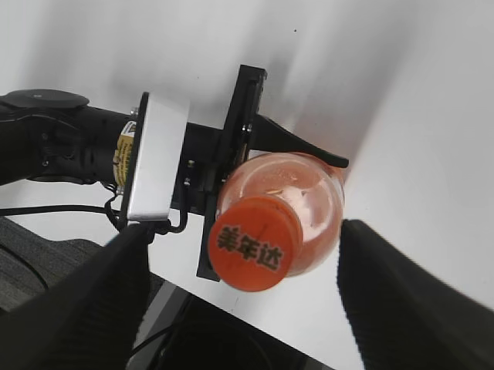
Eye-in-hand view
Question: So how far away from us is the cap @ (x=255, y=247) in this picture? No need to be exact.
Answer: 12 centimetres.

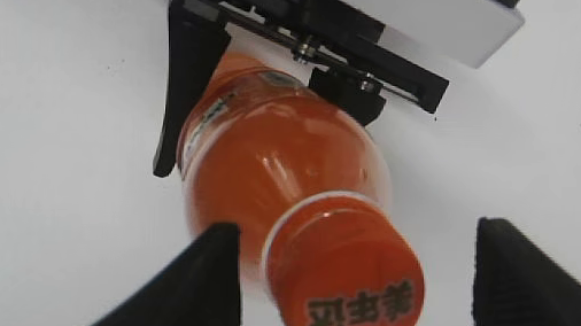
Question: So how far away from us is the cap @ (x=355, y=308) in this picture? No need to be exact.
Answer: 11 centimetres.

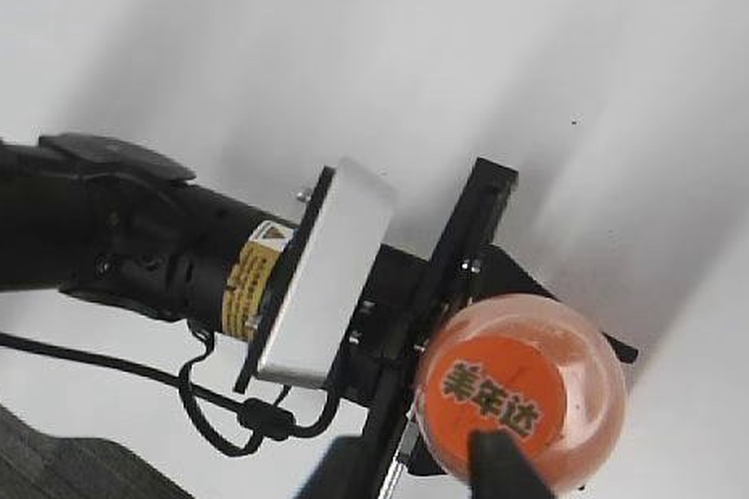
Question: So how far away from us is the cap @ (x=500, y=395) in this picture? No need to be exact.
Answer: 17 centimetres.

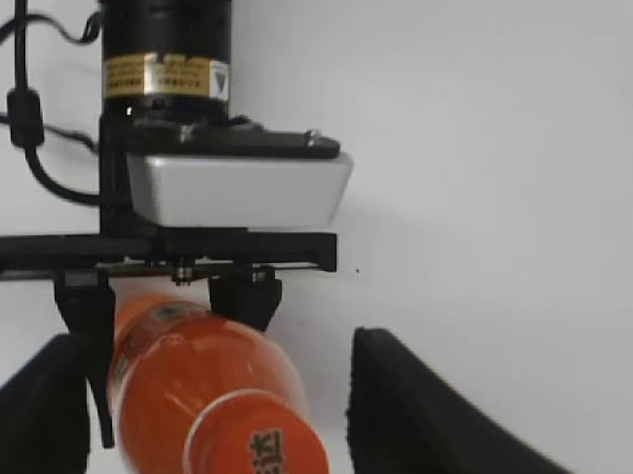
Question: So how far away from us is the cap @ (x=261, y=467) in this picture? No need to be exact.
Answer: 14 centimetres.

